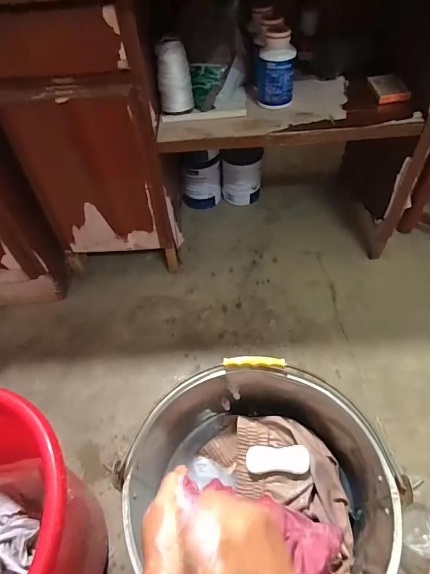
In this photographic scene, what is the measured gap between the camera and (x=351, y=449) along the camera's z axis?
0.569 metres

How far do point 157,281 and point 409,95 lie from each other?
0.741 metres

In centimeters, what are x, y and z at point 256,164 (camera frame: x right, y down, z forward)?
(12.7, -37.2, 113.6)

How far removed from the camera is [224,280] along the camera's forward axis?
1.046m

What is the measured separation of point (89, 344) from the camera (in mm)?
954

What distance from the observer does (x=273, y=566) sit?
0.292 metres

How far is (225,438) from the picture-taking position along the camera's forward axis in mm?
603

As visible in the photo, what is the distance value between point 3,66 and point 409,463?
1032 millimetres

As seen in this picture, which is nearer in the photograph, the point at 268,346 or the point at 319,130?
the point at 319,130

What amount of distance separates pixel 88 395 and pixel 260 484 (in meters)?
0.480

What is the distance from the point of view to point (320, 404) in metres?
0.600

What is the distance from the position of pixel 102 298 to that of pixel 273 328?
1.532ft

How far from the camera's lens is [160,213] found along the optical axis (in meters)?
0.878

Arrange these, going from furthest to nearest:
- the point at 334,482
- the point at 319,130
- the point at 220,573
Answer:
the point at 319,130, the point at 334,482, the point at 220,573

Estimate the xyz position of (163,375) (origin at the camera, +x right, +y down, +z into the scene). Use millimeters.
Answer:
(-122, 210, 885)

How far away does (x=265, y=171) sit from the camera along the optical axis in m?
1.232

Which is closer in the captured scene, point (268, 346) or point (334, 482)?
point (334, 482)

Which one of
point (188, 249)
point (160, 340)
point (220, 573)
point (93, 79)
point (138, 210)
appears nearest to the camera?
point (220, 573)

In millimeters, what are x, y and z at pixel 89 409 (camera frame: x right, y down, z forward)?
(-280, 274, 835)

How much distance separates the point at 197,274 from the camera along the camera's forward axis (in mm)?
1068

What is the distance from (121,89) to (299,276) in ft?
2.079

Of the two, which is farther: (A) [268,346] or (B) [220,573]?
(A) [268,346]

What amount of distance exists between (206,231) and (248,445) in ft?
2.284
